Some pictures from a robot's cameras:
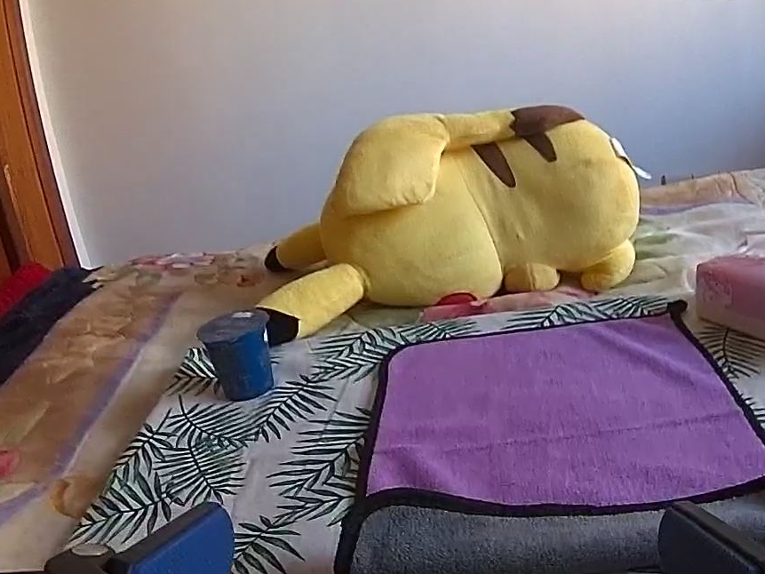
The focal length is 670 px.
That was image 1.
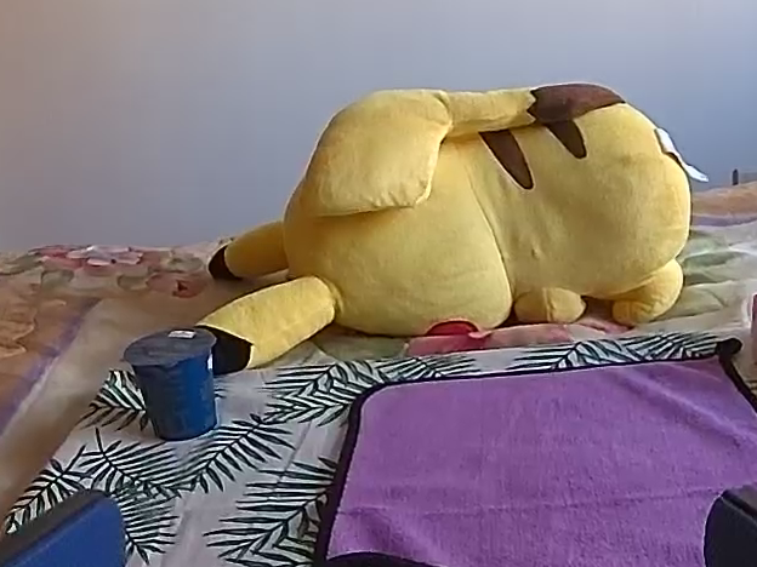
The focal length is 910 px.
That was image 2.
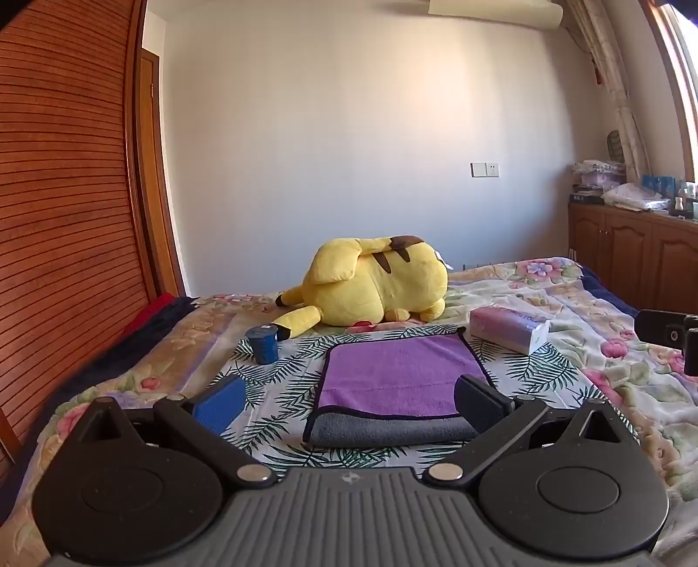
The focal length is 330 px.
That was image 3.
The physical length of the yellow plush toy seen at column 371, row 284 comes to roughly 37 cm.
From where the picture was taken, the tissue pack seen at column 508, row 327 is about 56 cm away.
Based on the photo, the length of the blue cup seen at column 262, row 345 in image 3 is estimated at 8 cm.
